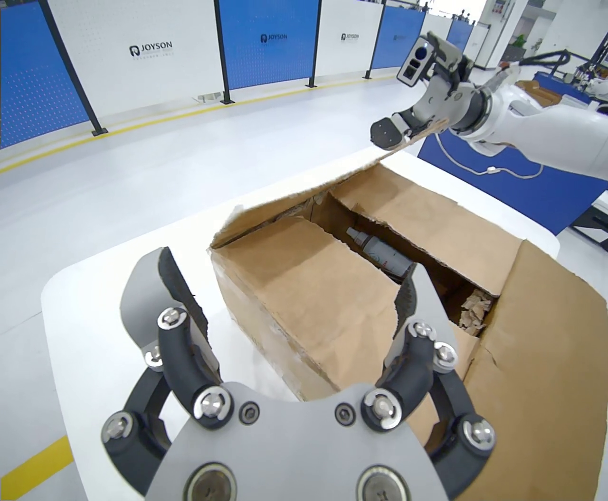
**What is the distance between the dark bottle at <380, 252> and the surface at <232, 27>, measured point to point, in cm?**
approx 309.8 cm

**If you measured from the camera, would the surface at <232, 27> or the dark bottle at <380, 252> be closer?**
The dark bottle at <380, 252>.

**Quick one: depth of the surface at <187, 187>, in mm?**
About 1568 mm from the camera.

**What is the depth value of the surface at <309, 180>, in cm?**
It's roughly 59.9 cm from the lens.

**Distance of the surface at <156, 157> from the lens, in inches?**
Estimated at 70.1 in.

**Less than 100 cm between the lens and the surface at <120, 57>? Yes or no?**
No

